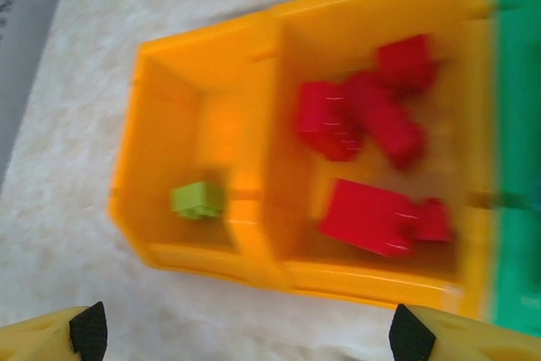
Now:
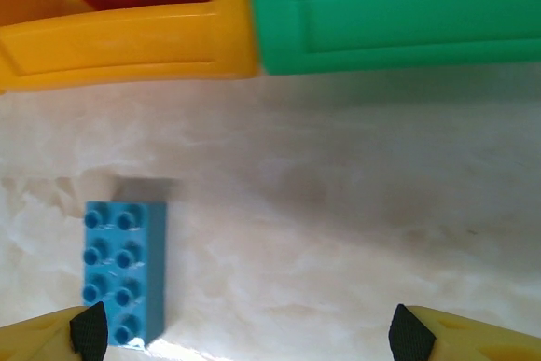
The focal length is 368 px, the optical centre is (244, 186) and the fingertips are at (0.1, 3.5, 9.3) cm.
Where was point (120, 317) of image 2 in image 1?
out of view
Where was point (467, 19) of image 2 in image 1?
out of view
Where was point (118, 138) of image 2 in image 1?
[354, 330]
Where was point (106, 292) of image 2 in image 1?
out of view
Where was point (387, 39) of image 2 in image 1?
out of view
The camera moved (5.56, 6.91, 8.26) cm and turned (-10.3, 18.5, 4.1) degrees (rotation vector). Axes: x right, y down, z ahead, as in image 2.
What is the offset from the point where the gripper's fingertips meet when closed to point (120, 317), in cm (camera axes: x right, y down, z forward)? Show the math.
Match in image 1: out of view, so can't triangulate
Depth ≈ 15.8 cm
Right of the camera = (x − centre x) × depth ÷ focal length = (120 − 244) × 15.8 ÷ 368 = -5.3 cm
Down from the camera = (y − centre y) × depth ÷ focal length = (317 − 186) × 15.8 ÷ 368 = 5.6 cm
From the fingertips = (right, down, depth) − fingertips = (-5.3, 5.6, 15.8) − (0.1, 3.5, 9.3) = (-5.4, 2.1, 6.5) cm
If I closed now, would that point be between the fingertips? no
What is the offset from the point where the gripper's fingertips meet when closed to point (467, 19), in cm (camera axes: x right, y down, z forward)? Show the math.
Match in image 1: out of view, so can't triangulate
Depth ≈ 10.9 cm
Right of the camera = (x − centre x) × depth ÷ focal length = (467 − 244) × 10.9 ÷ 368 = 6.6 cm
Down from the camera = (y − centre y) × depth ÷ focal length = (19 − 186) × 10.9 ÷ 368 = -4.9 cm
From the fingertips = (right, down, depth) − fingertips = (6.6, -4.9, 10.9) − (0.1, 3.5, 9.3) = (6.5, -8.4, 1.6) cm
If I closed now, would that point be between the fingertips? no
